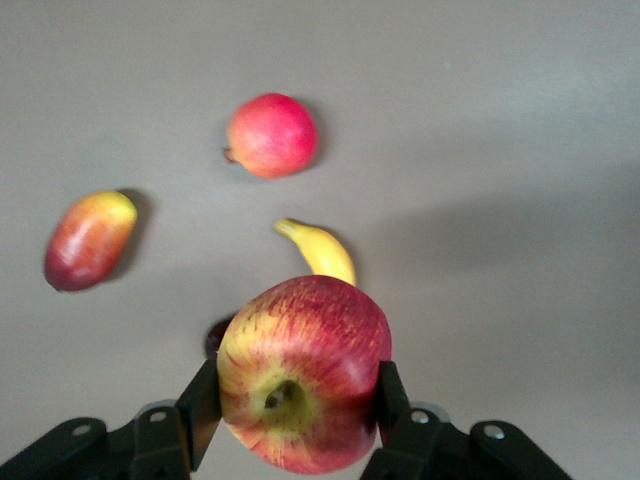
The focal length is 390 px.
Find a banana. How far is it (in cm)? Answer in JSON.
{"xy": [322, 252], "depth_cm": 37.9}
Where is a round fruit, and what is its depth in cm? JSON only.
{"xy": [272, 135], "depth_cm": 32.3}
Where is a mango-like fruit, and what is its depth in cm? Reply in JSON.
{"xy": [90, 239], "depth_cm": 37.0}
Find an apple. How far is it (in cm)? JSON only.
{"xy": [311, 335], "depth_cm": 13.0}
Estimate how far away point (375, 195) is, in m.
0.396
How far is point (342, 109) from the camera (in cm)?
38.2
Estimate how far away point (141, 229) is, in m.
0.420
